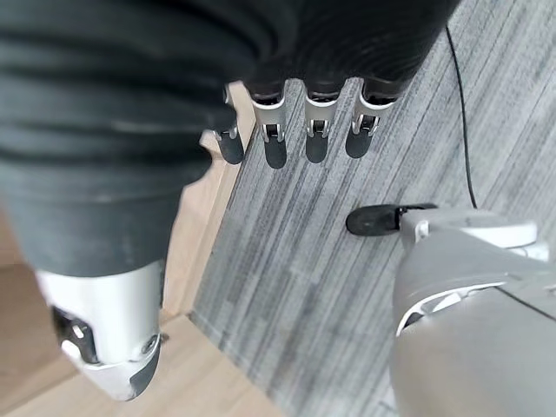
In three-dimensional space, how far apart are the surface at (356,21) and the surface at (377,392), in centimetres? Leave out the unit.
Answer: 76.7
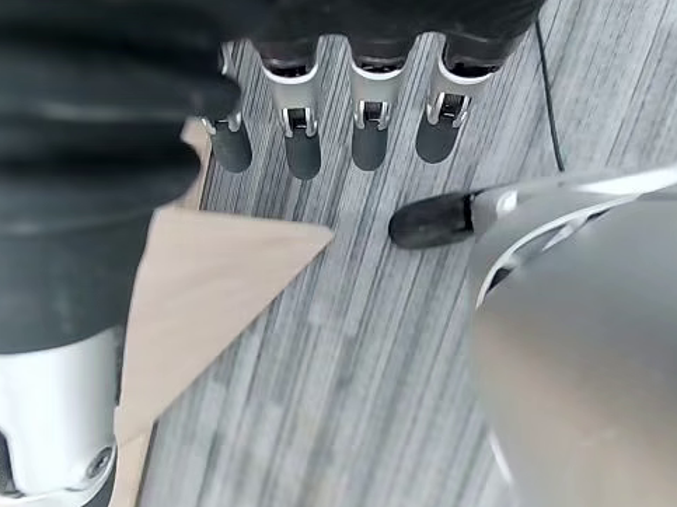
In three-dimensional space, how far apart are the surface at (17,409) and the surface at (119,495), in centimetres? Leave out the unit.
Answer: 81.5
